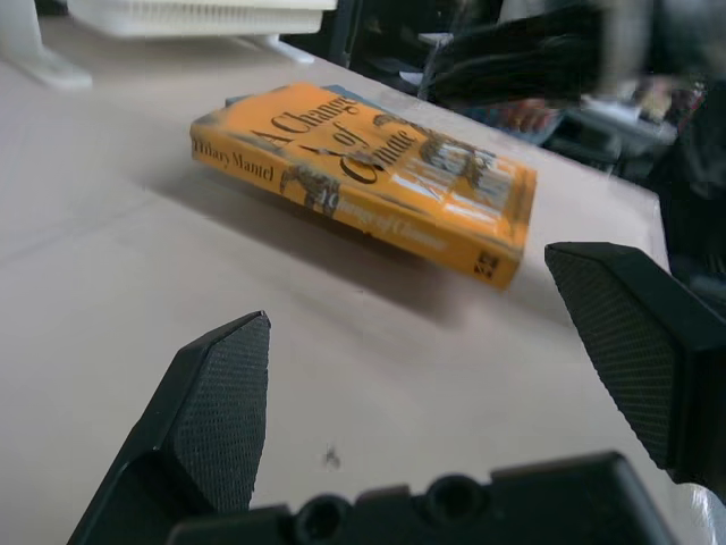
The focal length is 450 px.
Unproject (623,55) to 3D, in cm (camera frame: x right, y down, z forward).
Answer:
(12.9, -10.9, 22.0)

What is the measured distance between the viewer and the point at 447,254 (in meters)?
0.26

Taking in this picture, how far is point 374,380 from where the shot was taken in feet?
0.76

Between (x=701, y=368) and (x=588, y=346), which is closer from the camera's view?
(x=701, y=368)

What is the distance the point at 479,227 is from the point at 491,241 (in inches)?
0.53

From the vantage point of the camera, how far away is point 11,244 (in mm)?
201

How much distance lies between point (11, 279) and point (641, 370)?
0.23 metres

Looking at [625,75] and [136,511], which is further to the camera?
[625,75]

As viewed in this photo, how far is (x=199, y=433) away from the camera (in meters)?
0.07

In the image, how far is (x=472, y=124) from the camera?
0.69m

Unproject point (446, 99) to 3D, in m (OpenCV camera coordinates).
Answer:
(0.047, -0.099, 0.251)

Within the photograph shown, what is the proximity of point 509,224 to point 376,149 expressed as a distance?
0.11 metres

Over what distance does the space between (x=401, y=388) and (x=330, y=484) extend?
2.71 inches

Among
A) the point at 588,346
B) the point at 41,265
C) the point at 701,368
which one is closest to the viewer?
the point at 701,368

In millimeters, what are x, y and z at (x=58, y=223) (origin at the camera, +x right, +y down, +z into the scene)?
(-154, -26, 222)

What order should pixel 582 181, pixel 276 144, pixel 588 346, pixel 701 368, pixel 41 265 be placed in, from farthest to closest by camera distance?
pixel 582 181 > pixel 276 144 > pixel 41 265 > pixel 588 346 > pixel 701 368

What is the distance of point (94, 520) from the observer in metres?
0.06

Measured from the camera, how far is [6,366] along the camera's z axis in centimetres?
16.2

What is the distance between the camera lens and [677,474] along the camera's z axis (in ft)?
0.22

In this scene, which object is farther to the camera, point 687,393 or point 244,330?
point 244,330

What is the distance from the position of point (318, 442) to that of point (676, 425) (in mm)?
152

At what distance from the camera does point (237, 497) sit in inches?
3.06

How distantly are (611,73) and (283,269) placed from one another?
0.20 metres
